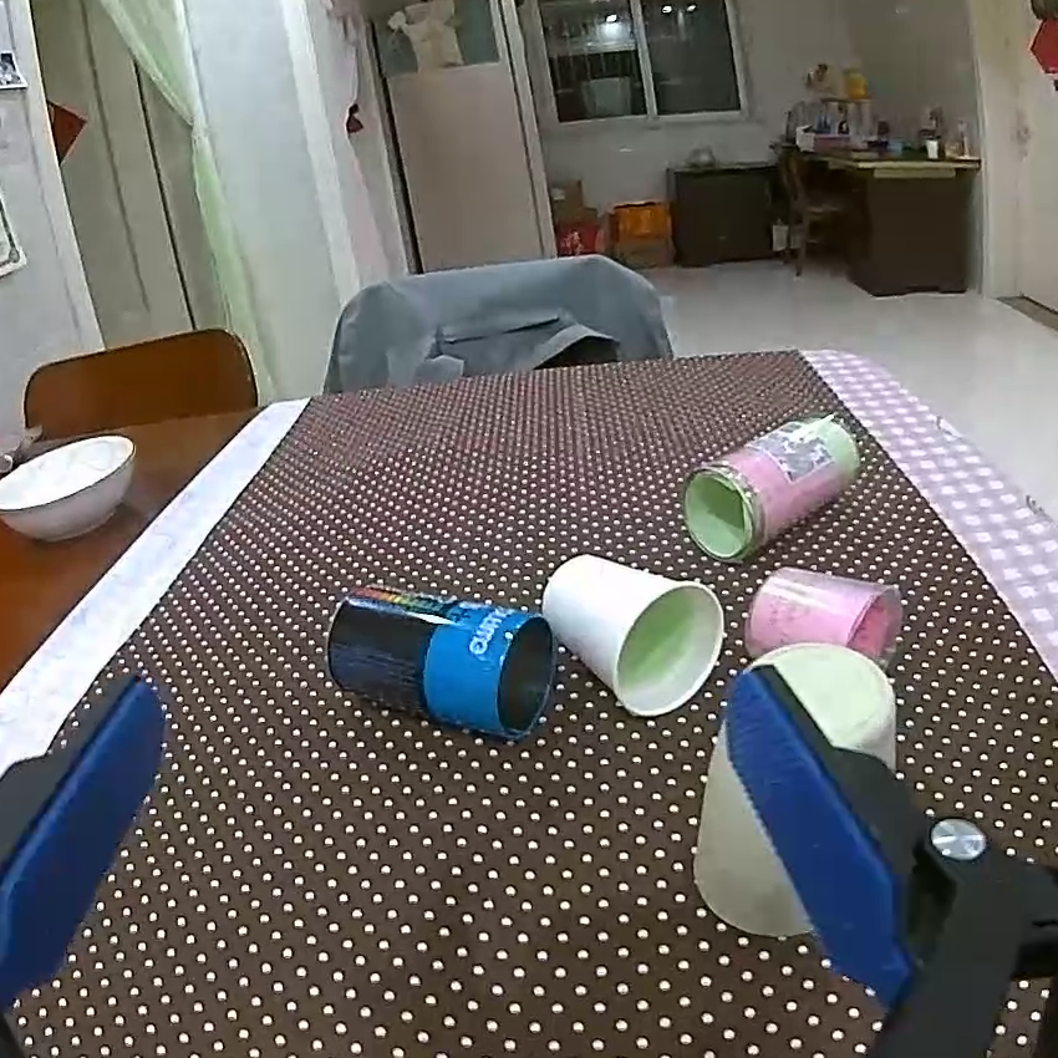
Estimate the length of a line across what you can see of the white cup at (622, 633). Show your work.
Actual size ≈ 6.3 cm
Endpoints: (588, 667), (678, 581)
Size in pixels = √((678 − 588)² + (667 − 581)²) = 124 px
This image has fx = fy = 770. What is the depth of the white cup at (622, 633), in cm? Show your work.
Depth = focal length × actual size / size in pixels = 770 × 6.3 / 124 = 39.1 cm
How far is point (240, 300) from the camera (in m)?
2.45
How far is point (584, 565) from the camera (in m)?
0.43
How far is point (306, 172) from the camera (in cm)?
236.1
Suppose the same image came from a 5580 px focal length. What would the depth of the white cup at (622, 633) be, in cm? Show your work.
Depth = focal length × actual size / size in pixels = 5580 × 6.3 / 124 = 283.5 cm
